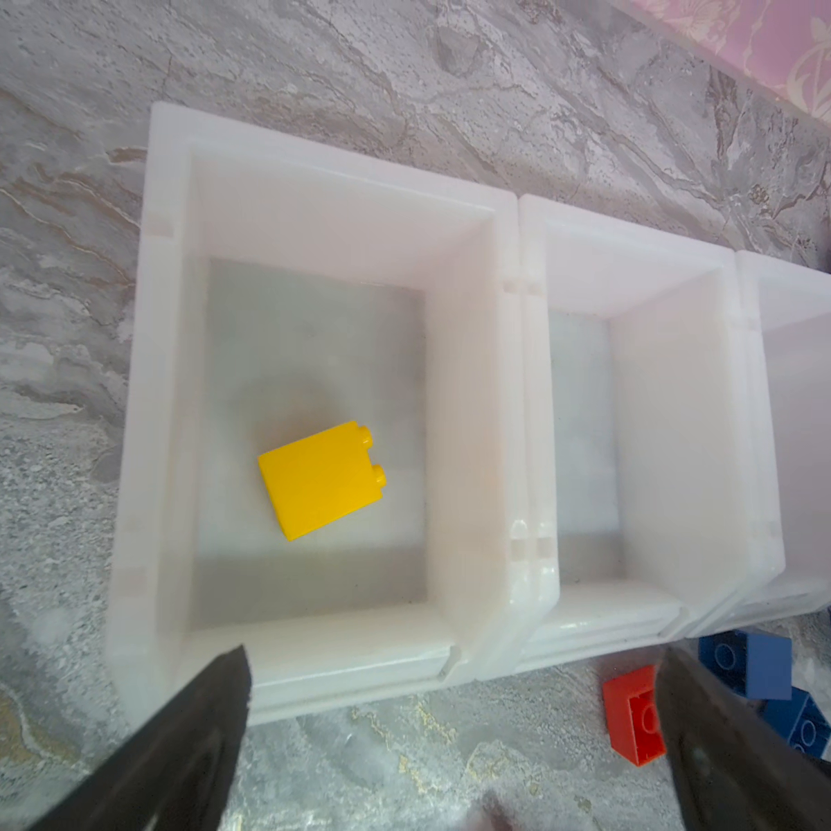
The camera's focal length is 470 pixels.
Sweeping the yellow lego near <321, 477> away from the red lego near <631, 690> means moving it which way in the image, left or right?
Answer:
left
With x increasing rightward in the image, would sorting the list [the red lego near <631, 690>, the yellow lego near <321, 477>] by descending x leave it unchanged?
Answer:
yes
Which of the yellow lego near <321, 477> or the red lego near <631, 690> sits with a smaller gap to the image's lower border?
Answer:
the red lego
